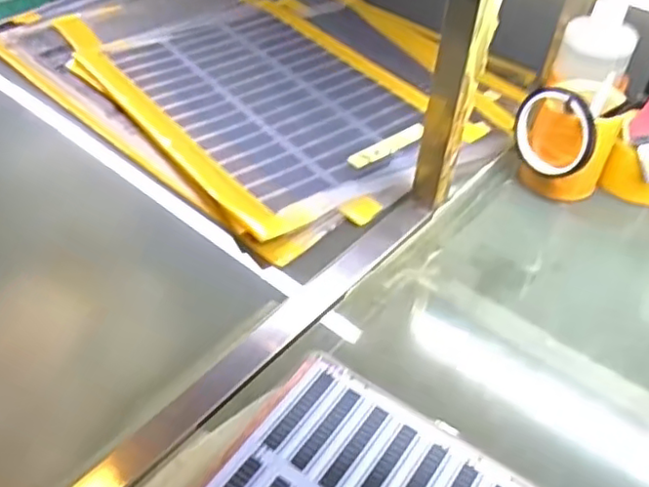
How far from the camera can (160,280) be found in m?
0.618

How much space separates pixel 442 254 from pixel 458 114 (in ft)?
0.454

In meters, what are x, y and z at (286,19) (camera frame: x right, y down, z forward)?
(-0.057, -0.334, 0.939)

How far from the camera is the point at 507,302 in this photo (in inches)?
23.71

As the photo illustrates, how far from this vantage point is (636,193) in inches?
27.33

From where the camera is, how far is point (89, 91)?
2.598 feet

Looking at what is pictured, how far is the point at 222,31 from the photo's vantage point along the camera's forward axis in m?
0.905

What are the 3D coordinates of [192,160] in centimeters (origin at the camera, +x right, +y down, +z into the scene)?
(-14.4, -9.0, 68.7)

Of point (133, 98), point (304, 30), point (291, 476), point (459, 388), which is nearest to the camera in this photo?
point (291, 476)

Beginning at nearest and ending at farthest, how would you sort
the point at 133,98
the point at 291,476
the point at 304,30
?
1. the point at 291,476
2. the point at 133,98
3. the point at 304,30

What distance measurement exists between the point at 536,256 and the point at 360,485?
31.7cm

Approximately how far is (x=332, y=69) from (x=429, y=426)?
508 millimetres

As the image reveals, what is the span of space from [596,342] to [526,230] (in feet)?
0.500

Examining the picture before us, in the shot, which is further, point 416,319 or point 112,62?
point 112,62

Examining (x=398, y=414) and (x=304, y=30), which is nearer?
(x=398, y=414)

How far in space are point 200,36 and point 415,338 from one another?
0.562 metres

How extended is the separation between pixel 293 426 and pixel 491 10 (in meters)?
0.370

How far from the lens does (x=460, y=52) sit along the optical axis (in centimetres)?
53.9

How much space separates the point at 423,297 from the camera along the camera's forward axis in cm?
59.5

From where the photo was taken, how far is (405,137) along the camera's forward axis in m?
0.742

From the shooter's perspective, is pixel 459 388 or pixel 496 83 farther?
pixel 496 83

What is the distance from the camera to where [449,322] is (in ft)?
1.893

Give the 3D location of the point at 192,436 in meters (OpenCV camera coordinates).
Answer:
(-0.099, 0.146, 0.480)
